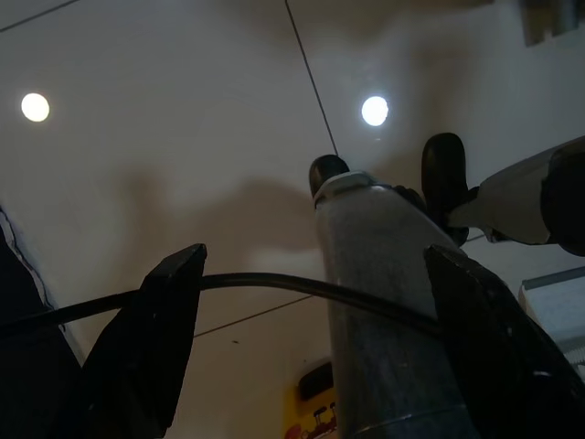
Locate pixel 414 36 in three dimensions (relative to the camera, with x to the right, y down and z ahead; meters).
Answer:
(0.185, -0.277, 0.547)

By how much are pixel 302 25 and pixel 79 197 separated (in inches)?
17.33

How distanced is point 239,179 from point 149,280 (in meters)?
0.509

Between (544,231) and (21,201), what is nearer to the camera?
(544,231)

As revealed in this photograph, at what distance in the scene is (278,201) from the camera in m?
0.593

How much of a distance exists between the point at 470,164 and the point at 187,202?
464mm

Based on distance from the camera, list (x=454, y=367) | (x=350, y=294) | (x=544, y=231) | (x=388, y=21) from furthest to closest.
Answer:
(x=388, y=21)
(x=544, y=231)
(x=350, y=294)
(x=454, y=367)

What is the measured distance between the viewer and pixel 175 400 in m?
0.082

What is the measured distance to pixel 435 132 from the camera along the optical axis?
0.579m

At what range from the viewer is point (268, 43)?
1.802 ft

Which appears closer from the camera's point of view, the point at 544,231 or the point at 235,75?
the point at 544,231

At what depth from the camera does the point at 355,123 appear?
22.77 inches

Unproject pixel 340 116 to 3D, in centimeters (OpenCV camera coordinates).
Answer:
(7.6, -16.3, 57.5)

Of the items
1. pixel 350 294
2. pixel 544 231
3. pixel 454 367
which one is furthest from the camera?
pixel 544 231

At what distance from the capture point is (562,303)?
0.614 m

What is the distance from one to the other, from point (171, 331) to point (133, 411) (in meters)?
0.017

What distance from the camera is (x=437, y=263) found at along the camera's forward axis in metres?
0.102

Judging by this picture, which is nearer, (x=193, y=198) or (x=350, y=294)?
(x=350, y=294)

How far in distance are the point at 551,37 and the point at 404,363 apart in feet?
2.114

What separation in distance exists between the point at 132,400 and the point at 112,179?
22.84 inches

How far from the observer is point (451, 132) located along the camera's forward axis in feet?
1.903

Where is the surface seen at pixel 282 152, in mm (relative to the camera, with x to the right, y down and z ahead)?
(-15, -107, 583)

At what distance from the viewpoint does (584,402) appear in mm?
62
